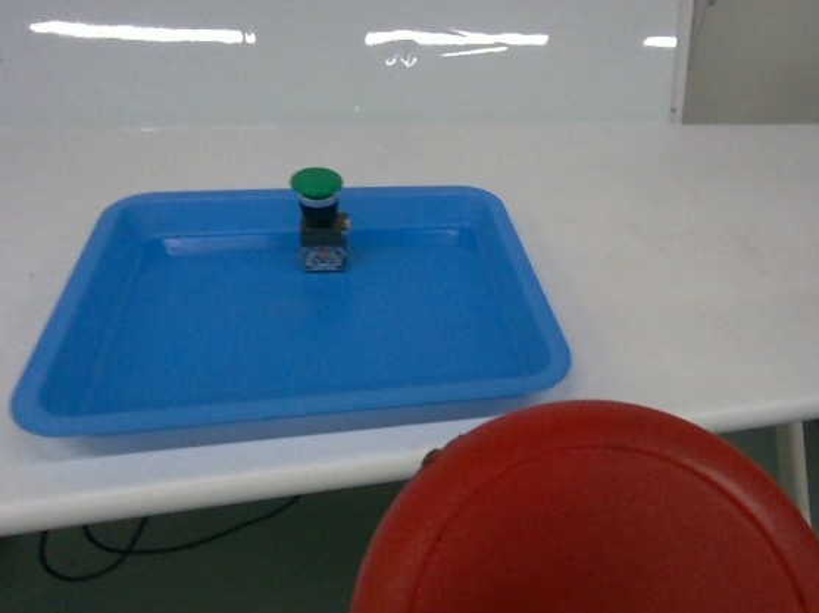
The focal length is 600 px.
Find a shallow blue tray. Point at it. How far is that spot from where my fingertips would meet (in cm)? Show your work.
Where the fingertips would meet: at (538, 505), depth ≈ 10.0 cm
Shallow blue tray: at (446, 300), depth ≈ 46.6 cm
Forward = object depth - fingertip depth = 46.6 - 10.0 = 36.6 cm
Right of the fingertips ≈ -4.0 cm
Down from the fingertips ≈ -7.7 cm
Straight-line distance = sqrt(forward^2 + right^2 + down^2) = sqrt(36.6^2 + (-4.0)^2 + (-7.7)^2) = 37.6 cm
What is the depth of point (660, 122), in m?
0.79
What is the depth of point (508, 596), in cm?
7.2
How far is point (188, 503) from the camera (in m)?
0.33
